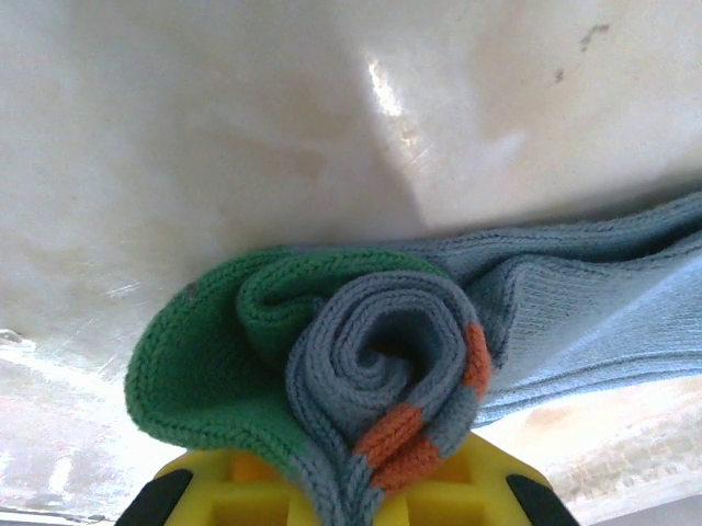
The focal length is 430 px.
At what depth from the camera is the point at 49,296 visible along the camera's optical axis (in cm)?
7.3

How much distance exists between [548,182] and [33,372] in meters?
0.11

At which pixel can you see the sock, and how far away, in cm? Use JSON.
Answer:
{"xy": [384, 362], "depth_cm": 7.5}

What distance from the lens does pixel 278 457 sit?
0.204ft

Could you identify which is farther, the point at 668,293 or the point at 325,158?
the point at 668,293

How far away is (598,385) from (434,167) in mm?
95

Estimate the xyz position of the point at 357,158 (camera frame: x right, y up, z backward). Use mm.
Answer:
(2, 16, -65)

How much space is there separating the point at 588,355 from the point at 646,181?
5.0 centimetres

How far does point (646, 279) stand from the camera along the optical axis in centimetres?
8.6

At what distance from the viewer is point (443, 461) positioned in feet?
0.22

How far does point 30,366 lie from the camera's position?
0.09 m

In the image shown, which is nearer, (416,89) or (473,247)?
(416,89)

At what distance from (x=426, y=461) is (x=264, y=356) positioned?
0.110ft

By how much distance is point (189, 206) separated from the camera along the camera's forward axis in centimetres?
6.5

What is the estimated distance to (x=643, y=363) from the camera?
4.70 inches

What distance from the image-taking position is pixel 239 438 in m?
0.06

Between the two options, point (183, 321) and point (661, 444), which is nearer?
point (183, 321)

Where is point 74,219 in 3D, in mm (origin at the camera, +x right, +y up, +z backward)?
(-40, 7, -63)
